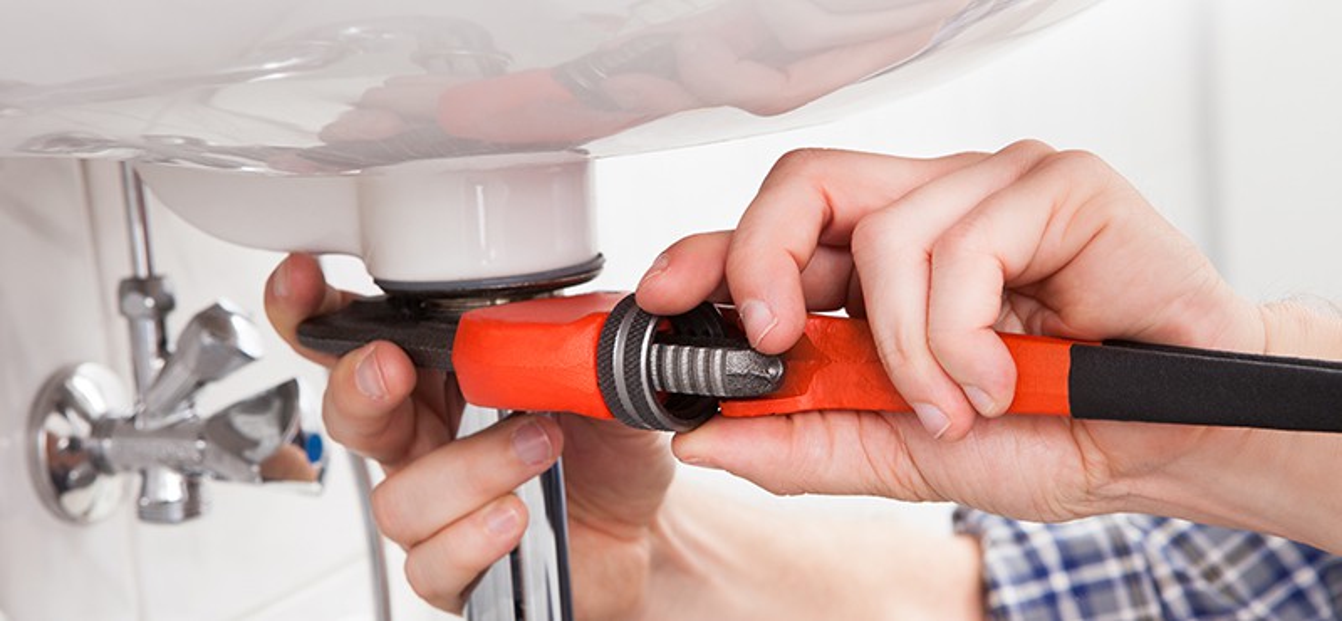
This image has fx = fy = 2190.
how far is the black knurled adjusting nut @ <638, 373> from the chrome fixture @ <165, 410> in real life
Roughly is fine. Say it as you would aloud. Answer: twenty-six centimetres
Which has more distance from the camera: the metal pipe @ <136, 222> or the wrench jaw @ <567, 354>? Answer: the metal pipe
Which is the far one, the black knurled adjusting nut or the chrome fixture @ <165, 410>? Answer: the chrome fixture
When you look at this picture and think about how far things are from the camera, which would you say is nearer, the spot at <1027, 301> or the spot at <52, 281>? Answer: the spot at <1027, 301>
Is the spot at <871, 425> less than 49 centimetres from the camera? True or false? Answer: false
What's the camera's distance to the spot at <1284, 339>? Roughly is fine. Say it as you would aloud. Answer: seventy centimetres
